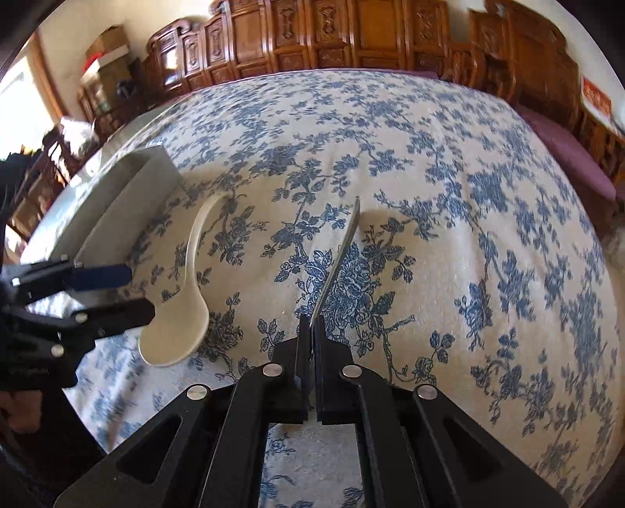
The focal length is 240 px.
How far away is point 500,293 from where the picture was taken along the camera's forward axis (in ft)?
0.43

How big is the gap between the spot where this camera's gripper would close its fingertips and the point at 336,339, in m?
0.02

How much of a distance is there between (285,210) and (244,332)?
0.350ft

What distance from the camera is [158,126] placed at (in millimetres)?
467

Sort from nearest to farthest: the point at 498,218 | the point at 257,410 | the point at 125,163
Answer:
1. the point at 257,410
2. the point at 498,218
3. the point at 125,163

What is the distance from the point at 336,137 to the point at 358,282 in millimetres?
192

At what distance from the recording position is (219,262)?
0.589ft

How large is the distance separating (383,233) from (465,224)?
2.89 inches

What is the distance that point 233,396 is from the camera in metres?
0.06

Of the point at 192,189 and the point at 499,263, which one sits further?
the point at 192,189

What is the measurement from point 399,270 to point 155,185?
26.3 cm

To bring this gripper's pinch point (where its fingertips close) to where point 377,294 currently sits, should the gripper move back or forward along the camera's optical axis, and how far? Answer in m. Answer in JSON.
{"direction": "forward", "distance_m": 0.019}

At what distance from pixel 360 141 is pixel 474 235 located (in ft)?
0.54

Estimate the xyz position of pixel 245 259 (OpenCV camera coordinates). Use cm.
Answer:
(-5.0, -0.3, 17.7)

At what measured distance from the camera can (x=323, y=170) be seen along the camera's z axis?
0.22m

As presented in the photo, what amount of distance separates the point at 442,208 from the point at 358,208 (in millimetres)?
74

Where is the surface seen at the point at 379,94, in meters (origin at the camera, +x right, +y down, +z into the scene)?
(0.123, -0.304, 0.341)

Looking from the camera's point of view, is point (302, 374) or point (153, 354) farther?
point (153, 354)

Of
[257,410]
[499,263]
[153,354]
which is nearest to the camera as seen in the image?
[257,410]

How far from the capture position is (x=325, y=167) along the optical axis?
0.741 ft

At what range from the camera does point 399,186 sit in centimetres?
19.9

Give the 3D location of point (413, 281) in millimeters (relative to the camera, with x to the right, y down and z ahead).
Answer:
(67, 12, 149)

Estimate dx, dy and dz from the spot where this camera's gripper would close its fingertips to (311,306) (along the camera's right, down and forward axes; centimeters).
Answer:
(-0.1, -1.0, 2.0)

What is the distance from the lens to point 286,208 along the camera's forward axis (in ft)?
0.66

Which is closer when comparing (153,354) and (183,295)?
(153,354)

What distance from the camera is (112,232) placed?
178 mm

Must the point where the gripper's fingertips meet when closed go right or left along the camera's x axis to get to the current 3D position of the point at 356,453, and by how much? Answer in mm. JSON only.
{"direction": "right", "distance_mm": 23}
